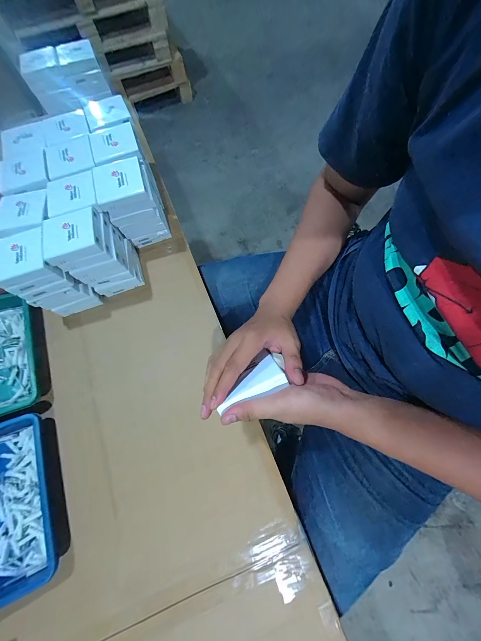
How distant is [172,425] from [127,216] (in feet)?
1.552

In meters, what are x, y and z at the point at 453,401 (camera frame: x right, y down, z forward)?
(0.234, 0.090, 0.267)

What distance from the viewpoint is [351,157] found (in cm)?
30.6

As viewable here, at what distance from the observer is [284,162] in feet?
5.452

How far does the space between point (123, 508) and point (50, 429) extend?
20.5 cm

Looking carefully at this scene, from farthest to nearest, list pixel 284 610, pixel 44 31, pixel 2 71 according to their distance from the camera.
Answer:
pixel 44 31 → pixel 2 71 → pixel 284 610

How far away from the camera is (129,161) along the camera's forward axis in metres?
0.441

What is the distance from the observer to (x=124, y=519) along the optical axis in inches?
17.97

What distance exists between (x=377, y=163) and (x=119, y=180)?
15.99 inches

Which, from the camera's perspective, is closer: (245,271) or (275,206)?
(245,271)

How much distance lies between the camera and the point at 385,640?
2.760ft

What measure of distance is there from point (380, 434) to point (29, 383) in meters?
0.572

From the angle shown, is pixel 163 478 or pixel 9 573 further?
pixel 163 478

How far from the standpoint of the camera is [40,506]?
0.377 metres

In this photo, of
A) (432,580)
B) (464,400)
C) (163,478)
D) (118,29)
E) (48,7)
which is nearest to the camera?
(464,400)

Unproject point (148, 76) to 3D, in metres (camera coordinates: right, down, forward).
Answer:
(-0.604, -1.608, 1.599)

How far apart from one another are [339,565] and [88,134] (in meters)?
0.847

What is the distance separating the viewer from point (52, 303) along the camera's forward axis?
45.2 centimetres

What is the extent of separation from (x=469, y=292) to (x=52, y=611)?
25.85 inches

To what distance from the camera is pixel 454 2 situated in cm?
16.1

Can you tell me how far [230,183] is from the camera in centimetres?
152.2

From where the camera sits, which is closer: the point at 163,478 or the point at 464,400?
the point at 464,400

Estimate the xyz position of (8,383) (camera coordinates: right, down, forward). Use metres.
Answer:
(-0.423, 0.115, 0.443)
